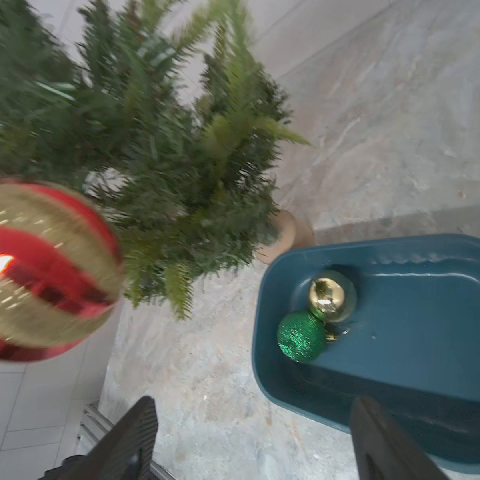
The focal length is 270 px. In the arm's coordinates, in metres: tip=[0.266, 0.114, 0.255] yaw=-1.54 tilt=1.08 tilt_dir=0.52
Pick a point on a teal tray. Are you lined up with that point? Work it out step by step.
Teal tray: at (436, 351)
Spot straight below the gripper: (421, 393)
Gap right in the picture ≈ 0.021 m
Gap up in the picture ≈ 0.035 m
Picture right, in the arm's axes = (cos(yaw), sin(yaw)) = (cos(-1.54), sin(-1.54)) = (0.031, -1.000)
Picture up, in the arm's axes = (-sin(yaw), cos(yaw)) = (1.000, 0.031)
Move = gap right · picture right + gap up · picture up = 0.021 · (0.031, -1.000) + 0.035 · (1.000, 0.031) = (0.036, -0.020) m
Target = tip + move = (0.266, 0.114) + (0.036, -0.020) = (0.302, 0.094) m
Length of the move = √(0.036² + (-0.020)²) = 0.041 m
Lined up (within 0.02 m)? 0.041 ≥ 0.02, so no
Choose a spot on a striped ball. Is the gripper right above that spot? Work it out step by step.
Striped ball: at (9, 261)
Spot straight below the gripper: (421, 393)
Gap right in the picture ≈ -0.062 m
Gap up in the picture ≈ 0.045 m
Picture right, in the arm's axes = (cos(yaw), sin(yaw)) = (cos(-1.54), sin(-1.54)) = (0.031, -1.000)
Picture up, in the arm's axes = (-sin(yaw), cos(yaw)) = (1.000, 0.031)
Move = gap right · picture right + gap up · picture up = -0.062 · (0.031, -1.000) + 0.045 · (1.000, 0.031) = (0.043, 0.063) m
Target = tip + move = (0.266, 0.114) + (0.043, 0.063) = (0.309, 0.177) m
Length of the move = √(0.043² + 0.063²) = 0.076 m
Lined up (within 0.02 m)? 0.076 ≥ 0.02, so no
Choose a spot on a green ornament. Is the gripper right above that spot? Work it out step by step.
Green ornament: at (300, 329)
Spot straight below the gripper: (421, 393)
Gap right in the picture ≈ -0.098 m
Gap up in the picture ≈ 0.061 m
Picture right, in the arm's axes = (cos(yaw), sin(yaw)) = (cos(-1.54), sin(-1.54)) = (0.031, -1.000)
Picture up, in the arm's axes = (-sin(yaw), cos(yaw)) = (1.000, 0.031)
Move = gap right · picture right + gap up · picture up = -0.098 · (0.031, -1.000) + 0.061 · (1.000, 0.031) = (0.058, 0.100) m
Target = tip + move = (0.266, 0.114) + (0.058, 0.100) = (0.324, 0.214) m
Length of the move = √(0.058² + 0.100²) = 0.116 m
Lined up (within 0.02 m)? 0.116 ≥ 0.02, so no
